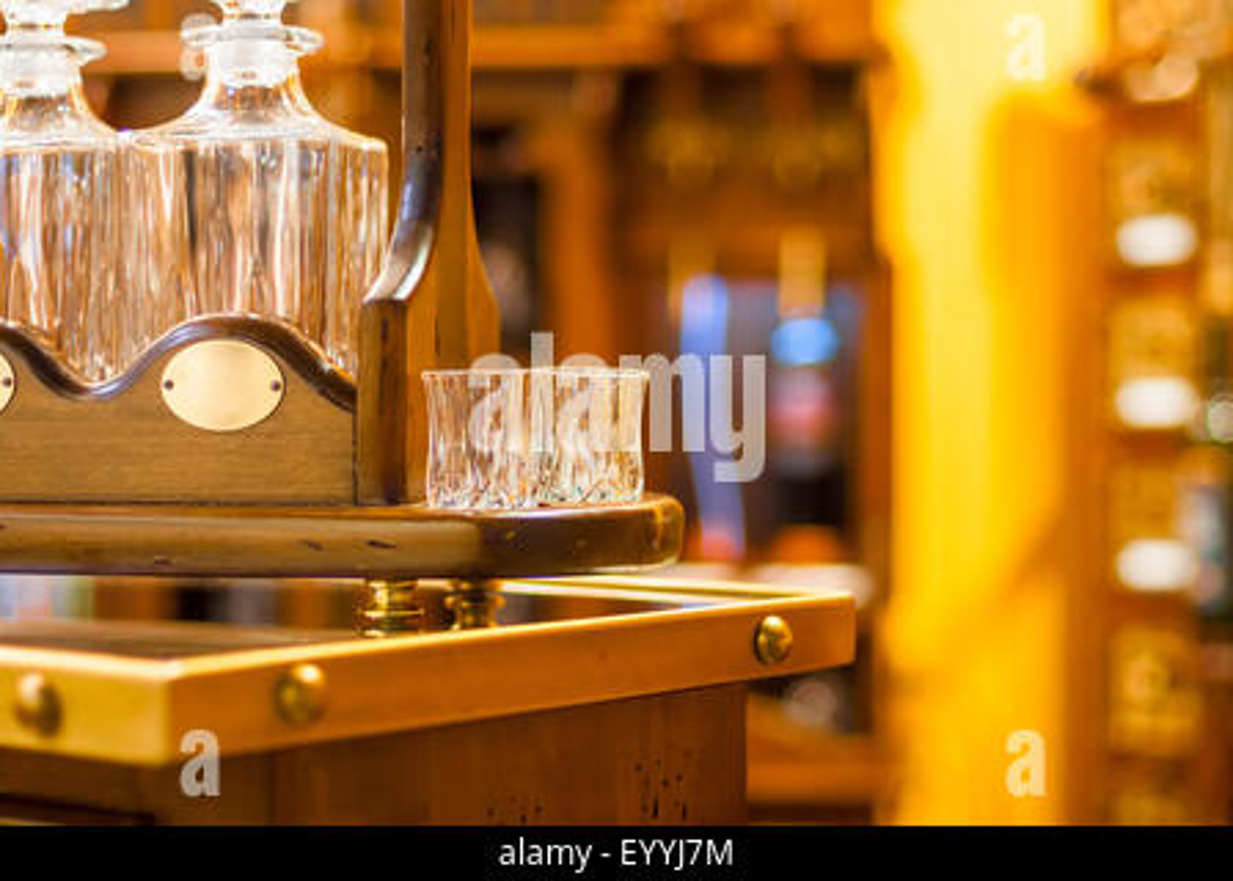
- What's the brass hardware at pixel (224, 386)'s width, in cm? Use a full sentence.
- Measured across, the brass hardware at pixel (224, 386) comes to 4.8 centimetres.
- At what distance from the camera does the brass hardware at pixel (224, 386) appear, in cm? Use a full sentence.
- The depth of the brass hardware at pixel (224, 386) is 113.0 centimetres.
